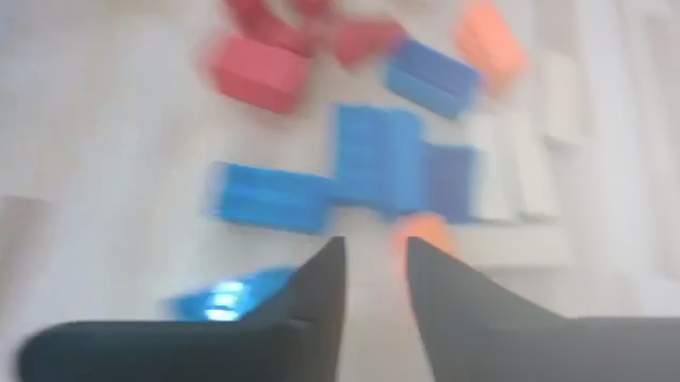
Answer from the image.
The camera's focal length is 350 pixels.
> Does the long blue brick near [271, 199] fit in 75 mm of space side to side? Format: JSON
{"value": true}
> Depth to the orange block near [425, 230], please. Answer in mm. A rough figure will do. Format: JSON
{"value_mm": 187}
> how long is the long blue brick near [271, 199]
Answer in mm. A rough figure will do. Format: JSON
{"value_mm": 65}
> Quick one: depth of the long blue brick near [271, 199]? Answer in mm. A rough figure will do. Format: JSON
{"value_mm": 192}
